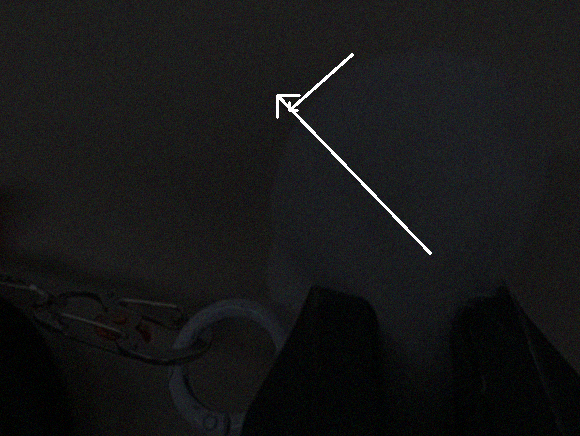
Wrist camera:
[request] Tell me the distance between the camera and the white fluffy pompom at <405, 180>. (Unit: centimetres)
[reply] Approximately 8.0 centimetres.
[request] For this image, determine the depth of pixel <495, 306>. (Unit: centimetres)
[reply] Approximately 7.3 centimetres.
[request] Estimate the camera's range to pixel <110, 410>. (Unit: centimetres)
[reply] Approximately 13.0 centimetres.
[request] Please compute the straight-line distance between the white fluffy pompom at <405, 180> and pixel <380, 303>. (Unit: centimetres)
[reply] Approximately 1.6 centimetres.
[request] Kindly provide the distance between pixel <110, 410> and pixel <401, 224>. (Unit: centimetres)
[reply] Approximately 8.0 centimetres.
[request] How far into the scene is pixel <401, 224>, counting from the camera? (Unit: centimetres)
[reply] Approximately 7.8 centimetres.
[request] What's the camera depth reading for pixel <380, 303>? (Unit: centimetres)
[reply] Approximately 7.6 centimetres.
